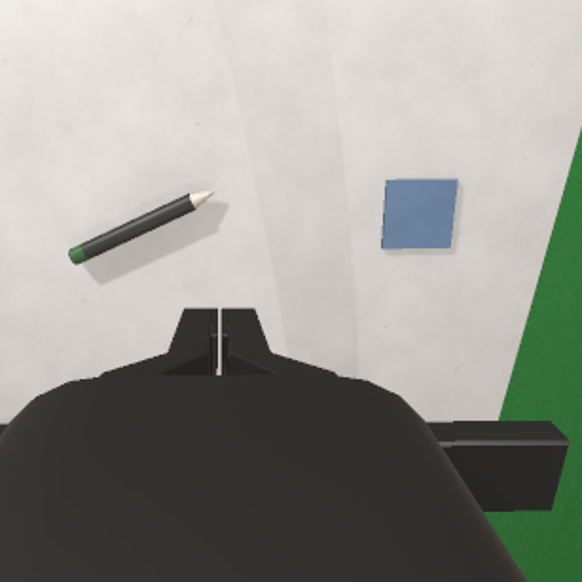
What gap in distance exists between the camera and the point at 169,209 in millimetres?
389

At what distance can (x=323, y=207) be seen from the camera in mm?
424

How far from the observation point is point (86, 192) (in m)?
0.387

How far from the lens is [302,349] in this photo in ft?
1.550

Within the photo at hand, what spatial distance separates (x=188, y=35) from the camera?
0.356 m

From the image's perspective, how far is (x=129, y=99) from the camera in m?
0.366

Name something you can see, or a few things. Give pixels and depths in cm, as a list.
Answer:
- marker (137, 226): 39.0 cm
- tile (419, 213): 43.5 cm
